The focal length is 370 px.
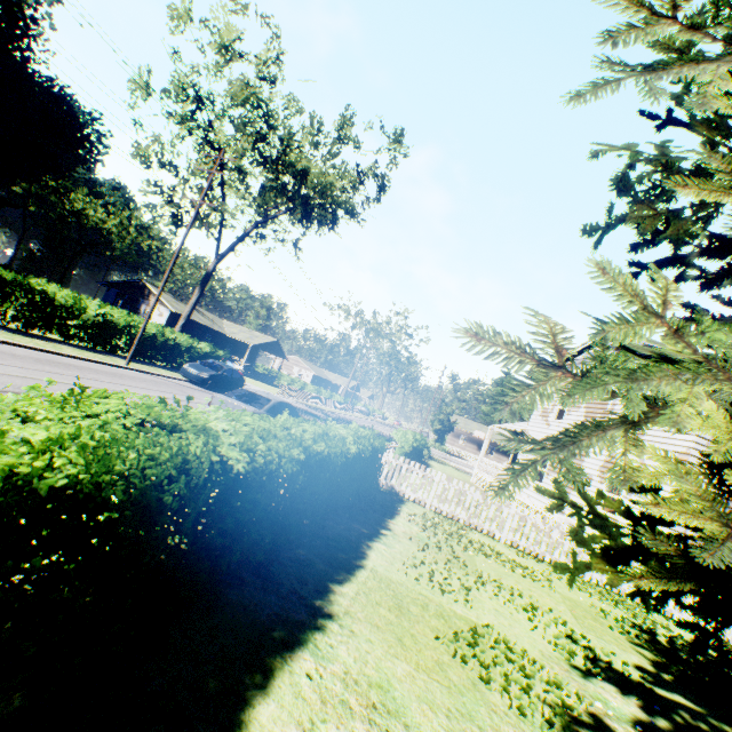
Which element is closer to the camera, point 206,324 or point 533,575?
point 533,575

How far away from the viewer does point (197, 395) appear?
57.8ft

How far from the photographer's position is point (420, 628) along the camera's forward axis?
4.95m

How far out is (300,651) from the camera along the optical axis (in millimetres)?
3691

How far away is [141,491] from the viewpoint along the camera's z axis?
2.43 m

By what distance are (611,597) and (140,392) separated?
16.1 metres

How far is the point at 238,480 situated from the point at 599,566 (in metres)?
4.64

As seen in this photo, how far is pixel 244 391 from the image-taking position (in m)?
12.2

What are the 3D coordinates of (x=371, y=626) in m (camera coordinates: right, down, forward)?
(0.06, 3.25, 4.57)

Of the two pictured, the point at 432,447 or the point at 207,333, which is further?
the point at 432,447

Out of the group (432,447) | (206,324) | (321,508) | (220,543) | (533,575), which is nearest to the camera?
(220,543)

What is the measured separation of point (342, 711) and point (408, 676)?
106 centimetres

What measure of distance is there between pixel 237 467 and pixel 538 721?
4.32m

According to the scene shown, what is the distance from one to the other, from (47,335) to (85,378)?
9.01m

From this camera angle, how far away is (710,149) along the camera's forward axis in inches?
129

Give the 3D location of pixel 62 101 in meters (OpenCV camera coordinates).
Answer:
(-35.37, -30.84, 42.62)

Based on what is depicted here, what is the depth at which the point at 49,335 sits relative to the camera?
18312 millimetres

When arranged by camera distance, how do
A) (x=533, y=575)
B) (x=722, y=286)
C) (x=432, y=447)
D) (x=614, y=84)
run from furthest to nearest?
(x=432, y=447)
(x=533, y=575)
(x=722, y=286)
(x=614, y=84)

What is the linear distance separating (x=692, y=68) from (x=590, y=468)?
16875 mm

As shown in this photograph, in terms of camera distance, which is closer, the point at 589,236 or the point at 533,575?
the point at 589,236

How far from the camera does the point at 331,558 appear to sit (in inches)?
235

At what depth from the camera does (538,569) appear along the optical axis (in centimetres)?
1025

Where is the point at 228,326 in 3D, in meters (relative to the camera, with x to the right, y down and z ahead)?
(-20.79, -5.95, 55.22)
